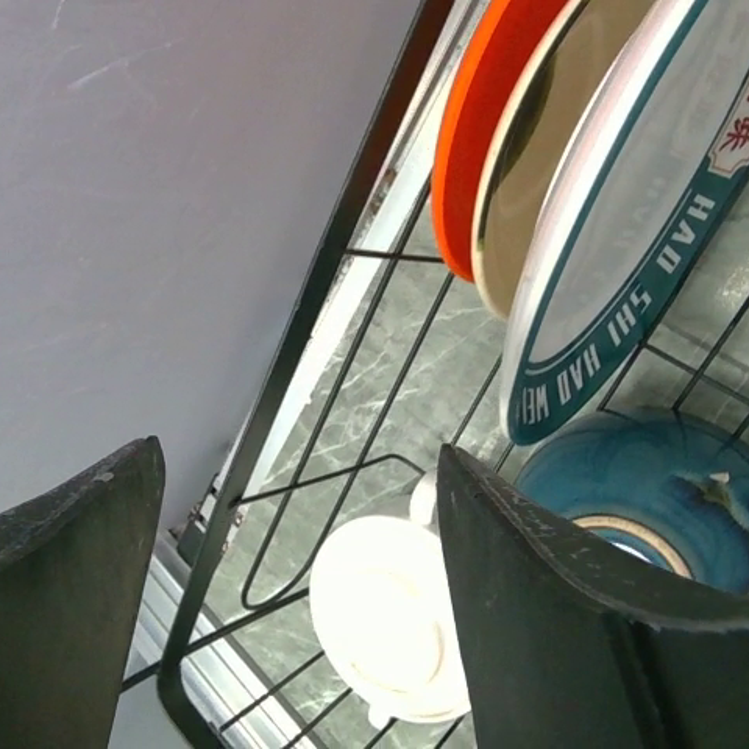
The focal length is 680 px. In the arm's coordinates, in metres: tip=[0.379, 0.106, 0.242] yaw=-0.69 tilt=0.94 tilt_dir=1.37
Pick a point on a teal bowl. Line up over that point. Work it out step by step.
Teal bowl: pixel (643, 472)
Going straight down, the gripper lands at: (564, 380)
Gap right in the image ≈ 0.050 m
Gap up in the image ≈ -0.026 m
Image right, in the arm's axes = (cos(yaw), sin(yaw)) = (cos(-0.69), sin(-0.69)) = (0.771, -0.637)
Image up, in the arm's axes = (-sin(yaw), cos(yaw)) = (0.637, 0.771)
Move = gap right × image right + gap up × image up = 0.050 × (0.771, -0.637) + (-0.026) × (0.637, 0.771) = (0.022, -0.052) m
Target = tip + move = (0.379, 0.106) + (0.022, -0.052) = (0.401, 0.054) m
Length of the move = √(0.022² + (-0.052)²) = 0.056 m
Lined up before moving (within 0.02 m)? 0.056 ≥ 0.02, so no
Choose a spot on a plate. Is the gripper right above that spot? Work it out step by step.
Plate: pixel (482, 108)
Going straight down, the gripper lands at: (564, 380)
Gap right in the image ≈ 0.008 m (measured in the arm's xy plane; from this camera angle, the point appears left of the landing spot)
Gap up in the image ≈ 0.095 m
Image right, in the arm's axes = (cos(yaw), sin(yaw)) = (cos(-0.69), sin(-0.69)) = (0.771, -0.637)
Image up, in the arm's axes = (-sin(yaw), cos(yaw)) = (0.637, 0.771)
Move = gap right × image right + gap up × image up = 0.008 × (0.771, -0.637) + 0.095 × (0.637, 0.771) = (0.067, 0.068) m
Target = tip + move = (0.379, 0.106) + (0.067, 0.068) = (0.446, 0.174) m
Length of the move = √(0.067² + 0.068²) = 0.095 m
Lined up (within 0.02 m)? 0.095 ≥ 0.02, so no
